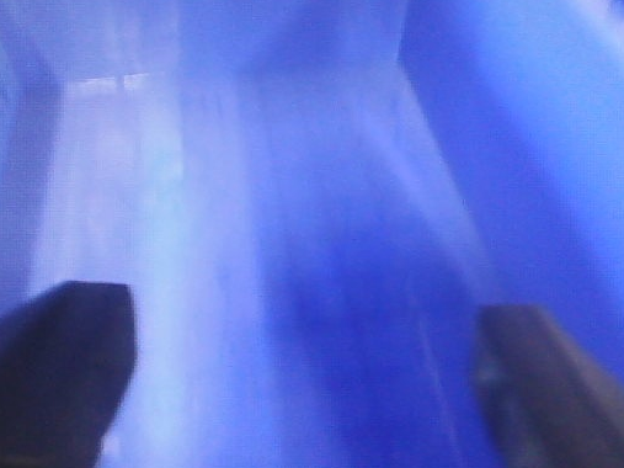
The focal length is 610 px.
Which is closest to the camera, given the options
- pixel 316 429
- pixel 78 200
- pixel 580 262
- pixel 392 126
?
pixel 580 262

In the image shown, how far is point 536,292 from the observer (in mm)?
336

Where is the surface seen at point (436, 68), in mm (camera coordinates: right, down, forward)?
(87, -115, 419)

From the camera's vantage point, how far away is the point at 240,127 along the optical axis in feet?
1.488

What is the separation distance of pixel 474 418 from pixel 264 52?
0.984 ft

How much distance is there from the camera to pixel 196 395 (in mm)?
329

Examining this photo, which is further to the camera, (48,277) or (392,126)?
(392,126)

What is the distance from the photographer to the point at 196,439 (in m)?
0.317

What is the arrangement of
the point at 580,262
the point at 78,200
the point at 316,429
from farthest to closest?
the point at 78,200 > the point at 316,429 > the point at 580,262

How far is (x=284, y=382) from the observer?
0.332 metres

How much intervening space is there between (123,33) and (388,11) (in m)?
0.199

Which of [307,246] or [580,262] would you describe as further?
[307,246]

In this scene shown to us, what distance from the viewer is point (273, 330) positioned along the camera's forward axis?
350 millimetres

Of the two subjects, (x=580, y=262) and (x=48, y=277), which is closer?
(x=580, y=262)

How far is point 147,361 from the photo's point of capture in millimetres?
343

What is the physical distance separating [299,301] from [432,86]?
0.184 m

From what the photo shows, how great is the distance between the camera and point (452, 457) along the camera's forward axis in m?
0.318

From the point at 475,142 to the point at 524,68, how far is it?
6.8cm

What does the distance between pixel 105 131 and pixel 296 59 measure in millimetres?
157

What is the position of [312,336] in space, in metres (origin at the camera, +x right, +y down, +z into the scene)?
(0.000, 0.058, 0.348)

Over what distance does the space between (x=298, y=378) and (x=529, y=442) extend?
25.9 cm

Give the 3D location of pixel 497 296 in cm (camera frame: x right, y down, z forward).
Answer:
(10.9, 3.6, 36.6)

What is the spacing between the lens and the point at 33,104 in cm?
45.6
